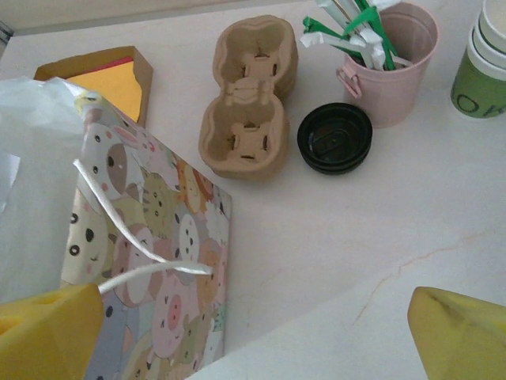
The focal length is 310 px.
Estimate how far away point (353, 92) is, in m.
0.360
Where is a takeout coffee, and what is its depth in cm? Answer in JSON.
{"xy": [484, 66], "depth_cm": 29.7}
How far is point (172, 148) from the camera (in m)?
0.493
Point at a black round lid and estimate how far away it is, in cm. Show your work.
Position in the image: (336, 137)
Edge pixels: (296, 138), (371, 138)
Apparent size = 371 − 296 = 75 px
Actual size ≈ 9.0 cm
Depth = focal length × actual size ÷ apparent size = 310 × 9.0 ÷ 75 = 37.2 cm
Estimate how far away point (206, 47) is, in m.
0.541
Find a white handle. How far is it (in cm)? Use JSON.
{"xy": [143, 270], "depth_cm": 18.9}
